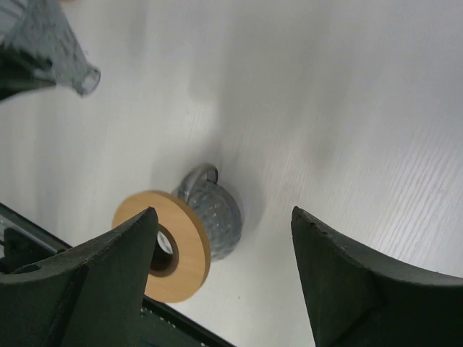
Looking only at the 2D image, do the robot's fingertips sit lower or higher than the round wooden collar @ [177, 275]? Higher
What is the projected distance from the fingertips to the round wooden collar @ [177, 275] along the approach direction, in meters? Roughly 0.026 m
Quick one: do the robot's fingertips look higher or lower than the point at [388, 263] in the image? Higher
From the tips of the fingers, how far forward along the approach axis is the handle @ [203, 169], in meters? Roughly 0.144 m
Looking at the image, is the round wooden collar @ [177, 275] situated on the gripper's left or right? Left
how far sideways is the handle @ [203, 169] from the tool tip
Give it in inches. Left: 1.1 in
